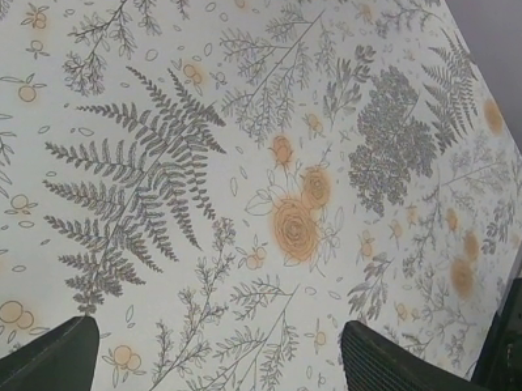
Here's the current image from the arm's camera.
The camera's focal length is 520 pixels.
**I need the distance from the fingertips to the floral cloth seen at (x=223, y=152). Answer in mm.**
198

